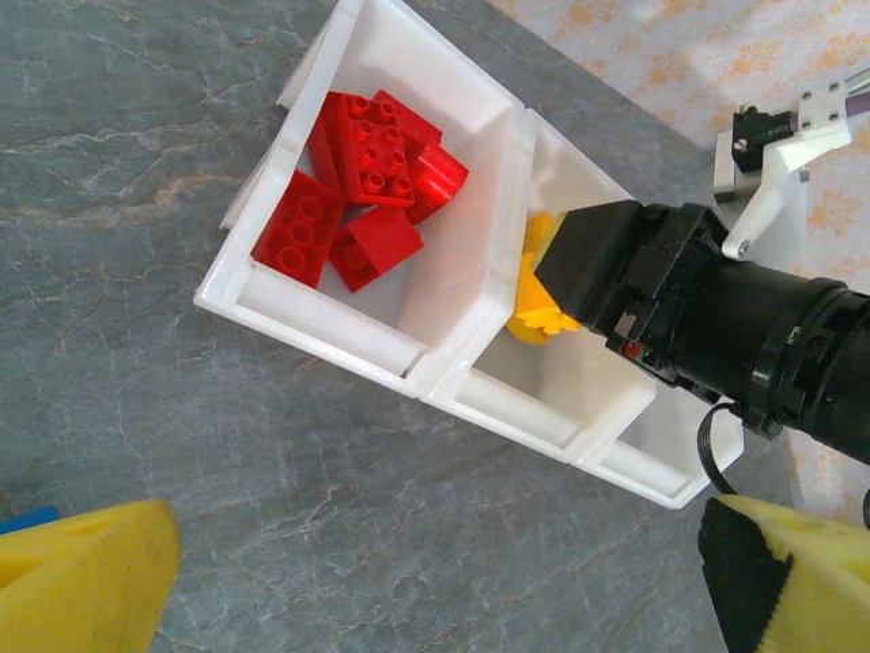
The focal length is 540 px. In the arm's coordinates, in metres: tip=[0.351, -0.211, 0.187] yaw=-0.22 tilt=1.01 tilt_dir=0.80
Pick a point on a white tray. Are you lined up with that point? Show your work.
White tray: pixel (306, 333)
Where the gripper would land if lowered vertically: (174, 527)
Offset right in the image: about 0.036 m
Offset up in the image: about 0.083 m
Image right, in the arm's axes = (cos(yaw), sin(yaw)) = (cos(-0.22), sin(-0.22)) = (0.976, -0.218)
Image up, in the arm's axes = (-sin(yaw), cos(yaw)) = (0.218, 0.976)
Move = offset right * image right + offset up * image up = 0.036 * (0.976, -0.218) + 0.083 * (0.218, 0.976) = (0.053, 0.073) m
Goal = tip + move = (0.351, -0.211) + (0.053, 0.073) = (0.404, -0.138) m
Length of the move = sqrt(0.053^2 + 0.073^2) = 0.090 m
Lined up (within 0.02 m)? 0.090 >= 0.02, so no
